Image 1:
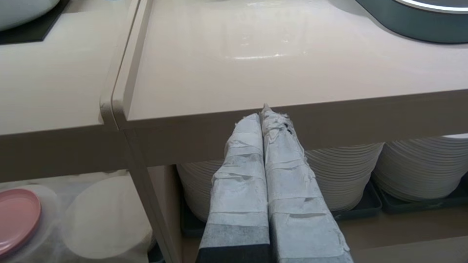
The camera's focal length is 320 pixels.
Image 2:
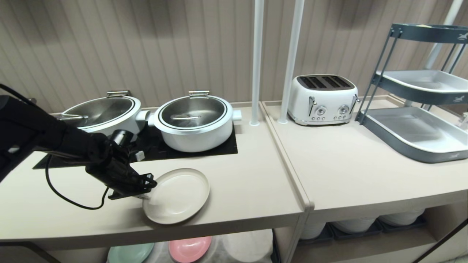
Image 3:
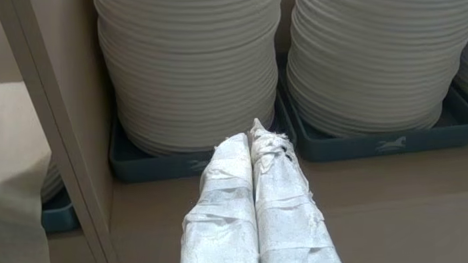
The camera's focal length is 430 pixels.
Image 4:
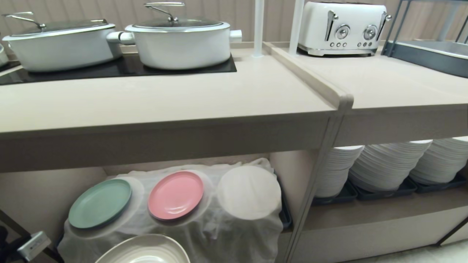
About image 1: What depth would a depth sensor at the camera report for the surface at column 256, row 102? Close to 0.438 metres.
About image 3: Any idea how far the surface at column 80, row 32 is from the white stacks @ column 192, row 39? The distance is about 0.133 metres.
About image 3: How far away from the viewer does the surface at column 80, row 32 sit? 0.505 metres from the camera.
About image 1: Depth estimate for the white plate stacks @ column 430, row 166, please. The depth is 0.755 metres.
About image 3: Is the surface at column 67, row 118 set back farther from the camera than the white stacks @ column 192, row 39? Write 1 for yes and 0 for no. 0
